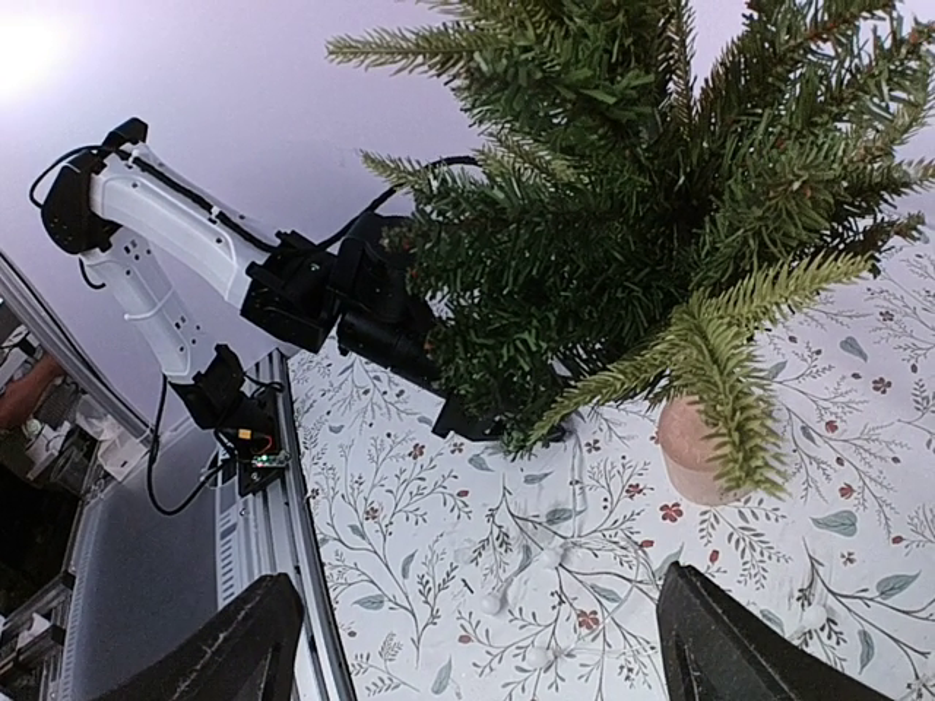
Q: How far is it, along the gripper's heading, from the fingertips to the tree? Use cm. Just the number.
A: 12.6
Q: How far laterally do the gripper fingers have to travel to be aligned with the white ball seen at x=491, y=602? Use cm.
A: right 1.5
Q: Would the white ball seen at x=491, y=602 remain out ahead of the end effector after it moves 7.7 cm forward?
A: yes
